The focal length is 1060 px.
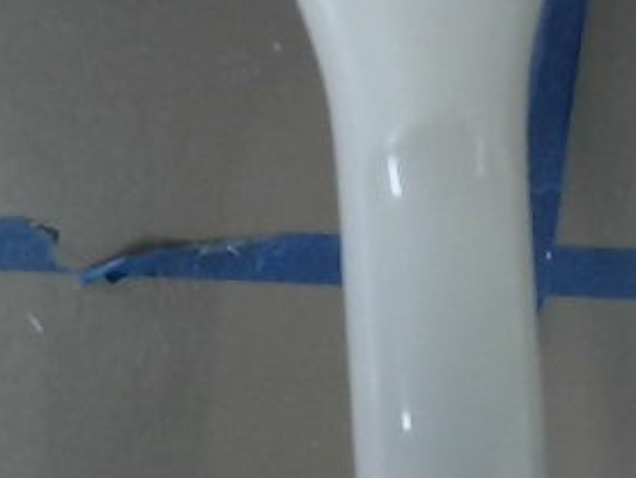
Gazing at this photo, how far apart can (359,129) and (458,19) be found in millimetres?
17

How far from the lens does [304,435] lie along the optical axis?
20.4 centimetres

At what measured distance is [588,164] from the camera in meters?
0.185

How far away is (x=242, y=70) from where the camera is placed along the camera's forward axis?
0.179m

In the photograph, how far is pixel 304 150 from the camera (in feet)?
0.603

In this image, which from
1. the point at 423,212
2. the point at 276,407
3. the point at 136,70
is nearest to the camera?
the point at 423,212

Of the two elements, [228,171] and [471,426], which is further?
[228,171]

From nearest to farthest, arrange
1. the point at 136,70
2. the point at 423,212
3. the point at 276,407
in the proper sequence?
the point at 423,212 → the point at 136,70 → the point at 276,407

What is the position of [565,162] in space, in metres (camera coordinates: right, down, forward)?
(0.044, -0.014, 0.185)

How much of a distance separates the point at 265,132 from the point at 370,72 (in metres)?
0.065

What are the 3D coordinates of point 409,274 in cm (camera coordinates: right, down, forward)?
(1.0, 0.4, 12.0)

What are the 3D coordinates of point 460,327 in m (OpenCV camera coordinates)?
(0.016, 0.010, 0.120)

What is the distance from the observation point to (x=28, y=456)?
20.5cm

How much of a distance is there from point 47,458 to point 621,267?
0.113 metres

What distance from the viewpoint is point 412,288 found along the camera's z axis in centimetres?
12.0

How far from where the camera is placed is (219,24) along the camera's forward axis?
17.6cm

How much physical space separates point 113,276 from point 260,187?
3.1 cm

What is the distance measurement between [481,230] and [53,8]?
90mm

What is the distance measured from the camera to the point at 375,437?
0.123 metres

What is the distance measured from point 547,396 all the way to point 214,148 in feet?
0.257

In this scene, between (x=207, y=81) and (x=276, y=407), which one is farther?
(x=276, y=407)

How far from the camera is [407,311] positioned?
0.120 metres

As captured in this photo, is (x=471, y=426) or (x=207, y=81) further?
(x=207, y=81)
